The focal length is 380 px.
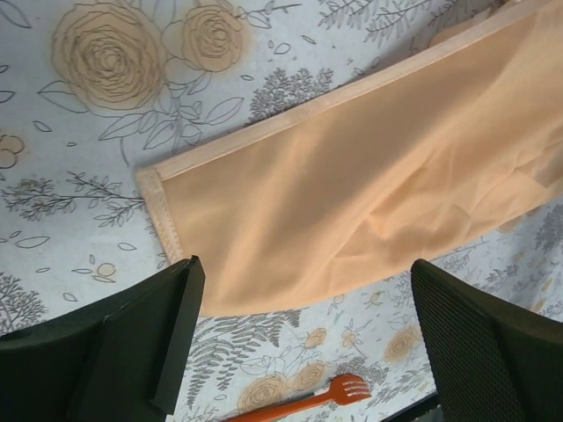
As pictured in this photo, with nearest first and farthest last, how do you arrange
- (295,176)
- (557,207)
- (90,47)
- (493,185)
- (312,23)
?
(90,47) < (312,23) < (295,176) < (493,185) < (557,207)

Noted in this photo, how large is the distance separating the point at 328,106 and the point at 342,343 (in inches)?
7.58

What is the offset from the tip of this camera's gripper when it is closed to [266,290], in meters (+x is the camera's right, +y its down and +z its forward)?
(-0.017, 0.025, 0.065)

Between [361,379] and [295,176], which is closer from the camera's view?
[295,176]

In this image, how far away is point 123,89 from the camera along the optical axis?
0.15 metres

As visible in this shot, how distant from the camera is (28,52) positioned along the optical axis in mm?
137

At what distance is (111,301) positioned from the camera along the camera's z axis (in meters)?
0.10

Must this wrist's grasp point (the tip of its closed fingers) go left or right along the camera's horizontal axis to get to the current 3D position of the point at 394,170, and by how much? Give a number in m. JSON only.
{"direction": "right", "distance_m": 0.057}

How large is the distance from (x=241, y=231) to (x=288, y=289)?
0.161 feet

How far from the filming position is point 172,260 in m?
0.19

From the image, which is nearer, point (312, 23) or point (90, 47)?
point (90, 47)

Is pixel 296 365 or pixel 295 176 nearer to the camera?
pixel 295 176

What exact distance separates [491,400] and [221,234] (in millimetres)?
141

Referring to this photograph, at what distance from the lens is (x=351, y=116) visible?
8.14 inches

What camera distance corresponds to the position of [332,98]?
20.1 cm

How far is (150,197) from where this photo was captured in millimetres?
178

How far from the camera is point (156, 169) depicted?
17.4 centimetres

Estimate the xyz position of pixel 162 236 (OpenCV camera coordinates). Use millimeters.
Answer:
(-57, 13, 188)

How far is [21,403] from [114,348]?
2.5 cm

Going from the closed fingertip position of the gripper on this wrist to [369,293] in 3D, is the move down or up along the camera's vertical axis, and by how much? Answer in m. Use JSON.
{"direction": "down", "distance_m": 0.044}

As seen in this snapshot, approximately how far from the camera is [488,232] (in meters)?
0.34

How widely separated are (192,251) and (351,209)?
0.09 meters

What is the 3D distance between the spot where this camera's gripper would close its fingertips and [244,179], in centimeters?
6.2

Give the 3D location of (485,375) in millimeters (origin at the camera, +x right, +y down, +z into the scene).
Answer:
(46, 38, 82)

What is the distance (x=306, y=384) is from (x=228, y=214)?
0.18 metres

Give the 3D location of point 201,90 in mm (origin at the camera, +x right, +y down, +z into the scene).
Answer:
(-35, -53, 169)

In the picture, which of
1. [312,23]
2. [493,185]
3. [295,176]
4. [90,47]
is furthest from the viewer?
[493,185]
